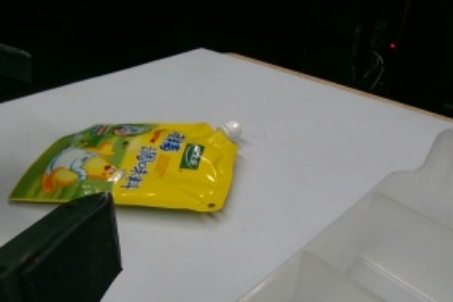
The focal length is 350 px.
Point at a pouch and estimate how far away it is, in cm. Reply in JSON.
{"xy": [134, 162], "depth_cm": 33.6}
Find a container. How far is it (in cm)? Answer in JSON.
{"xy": [396, 278], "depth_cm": 24.5}
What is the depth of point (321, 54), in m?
1.51
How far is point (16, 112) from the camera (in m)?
0.47
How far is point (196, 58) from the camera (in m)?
0.65
